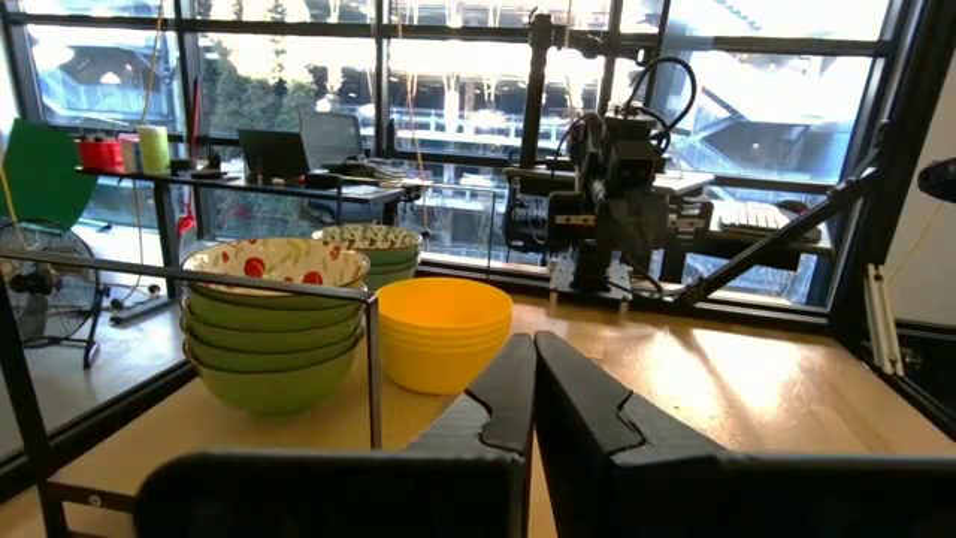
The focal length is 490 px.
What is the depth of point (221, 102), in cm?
344.5
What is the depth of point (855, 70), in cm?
251.1
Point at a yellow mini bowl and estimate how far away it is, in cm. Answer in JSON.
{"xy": [450, 305], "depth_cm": 45.9}
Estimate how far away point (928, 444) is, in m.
0.44
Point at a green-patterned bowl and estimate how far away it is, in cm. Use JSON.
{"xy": [224, 314], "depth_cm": 29.3}
